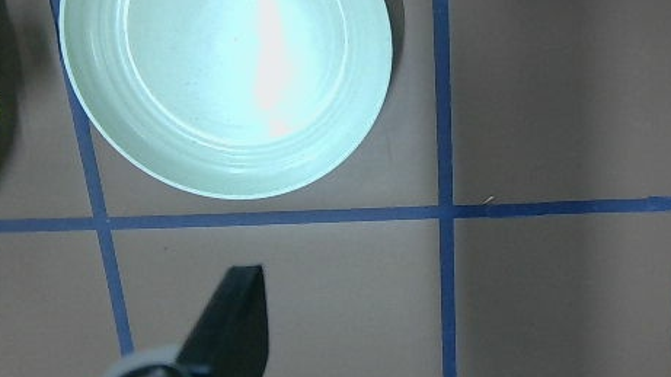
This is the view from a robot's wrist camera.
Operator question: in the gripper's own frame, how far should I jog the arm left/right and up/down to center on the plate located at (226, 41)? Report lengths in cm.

left: 14.0, up: 2.6

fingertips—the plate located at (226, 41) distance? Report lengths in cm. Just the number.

30.9

